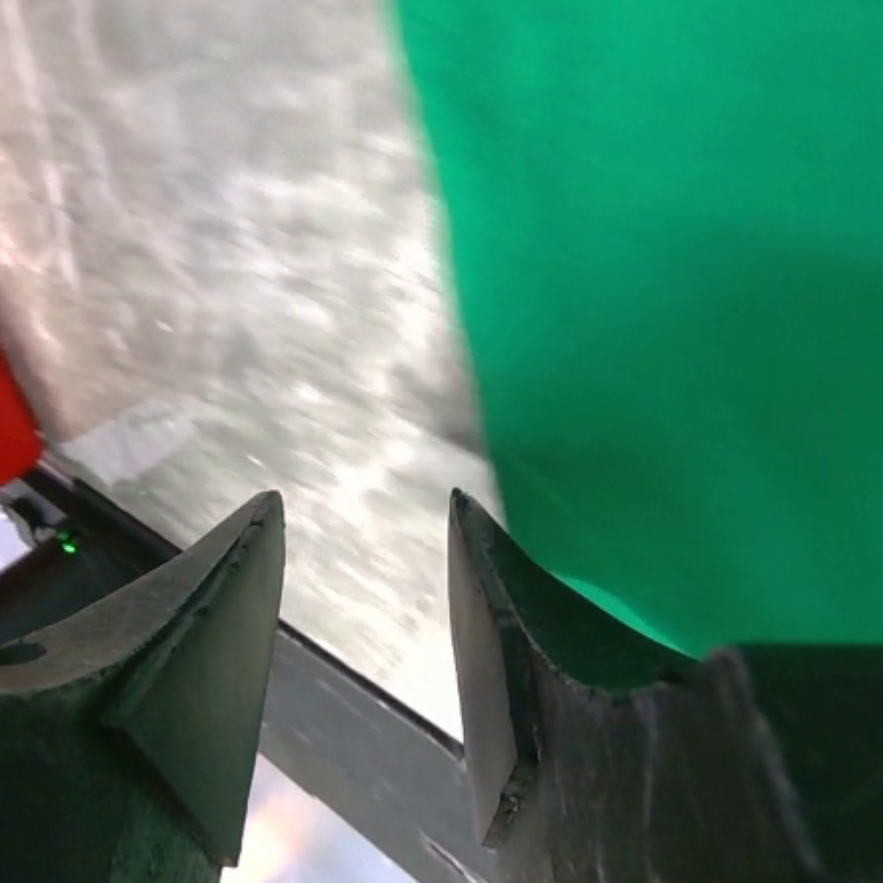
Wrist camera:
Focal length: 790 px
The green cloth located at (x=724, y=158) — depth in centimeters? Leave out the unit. 9.0
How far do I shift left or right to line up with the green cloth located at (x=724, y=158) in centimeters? right by 4.3
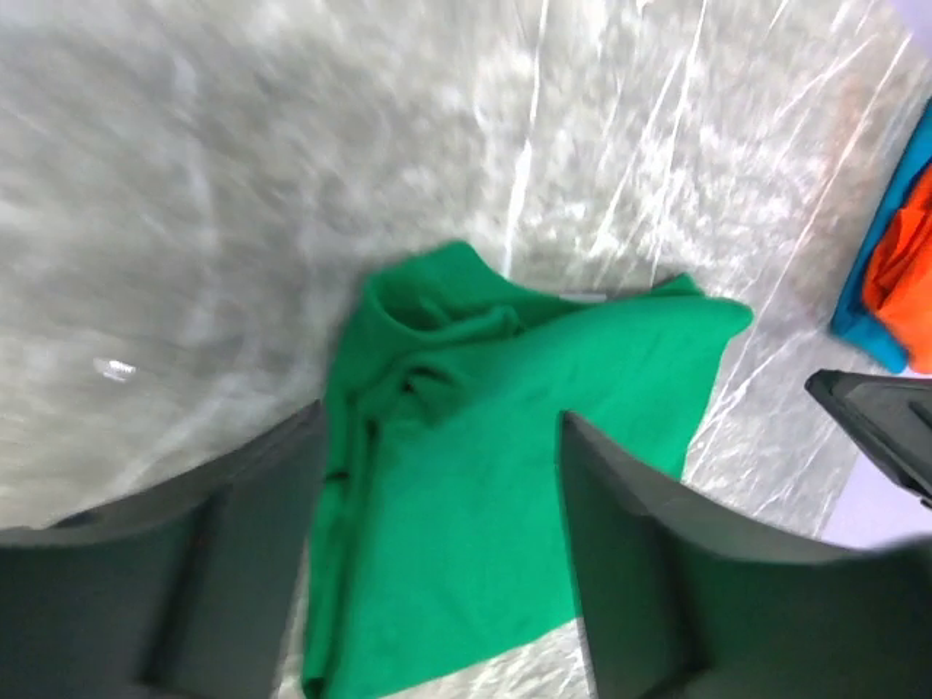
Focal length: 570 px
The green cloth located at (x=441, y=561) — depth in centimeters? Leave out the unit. 24.6
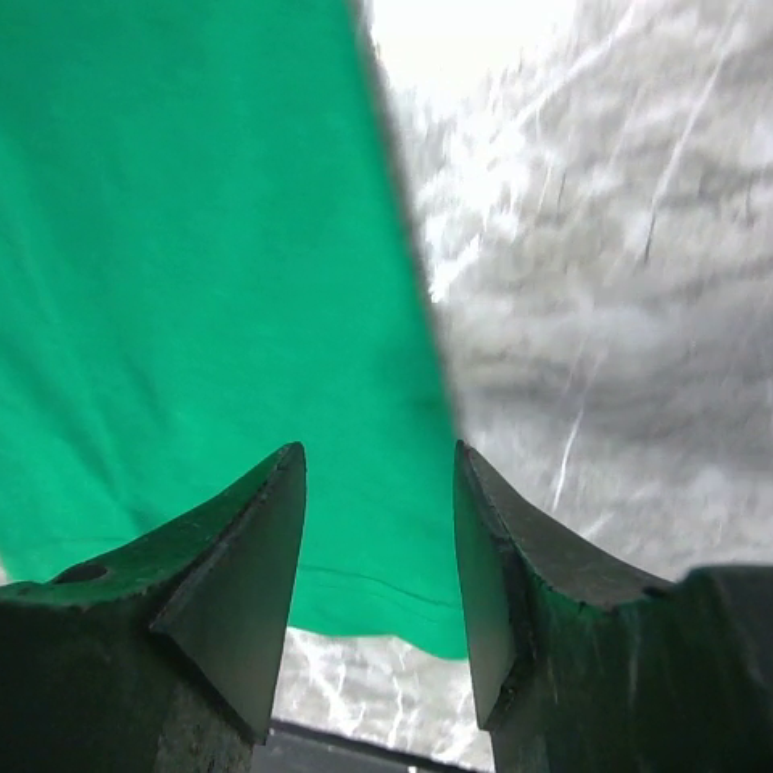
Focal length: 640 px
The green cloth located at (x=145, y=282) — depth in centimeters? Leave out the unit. 19.4
